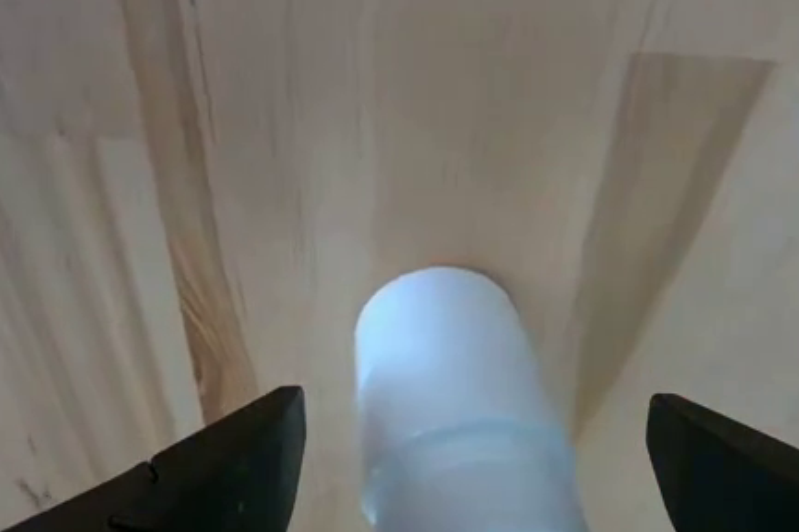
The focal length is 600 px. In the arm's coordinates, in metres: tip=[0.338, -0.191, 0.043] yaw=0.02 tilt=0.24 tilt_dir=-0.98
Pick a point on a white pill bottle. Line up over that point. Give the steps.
White pill bottle: at (465, 442)
Where the gripper would land: (487, 423)
Error right in the image ≈ -0.005 m
Error up in the image ≈ 0.000 m
Image right, in the arm's axes = (cos(yaw), sin(yaw)) = (cos(0.02), sin(0.02)) = (1.000, 0.020)
Image up, in the arm's axes = (-sin(yaw), cos(yaw)) = (-0.020, 1.000)
Move = error right × image right + error up × image up = -0.005 × (1.000, 0.020) + 0.000 × (-0.020, 1.000) = (-0.005, 0.000) m
New position = tip + move = (0.338, -0.191) + (-0.005, 0.000) = (0.333, -0.191) m
Distance to move = √((-0.005)² + 0.000²) = 0.005 m
Lined up before the move (within 0.02 m)? 0.005 < 0.02, so yes
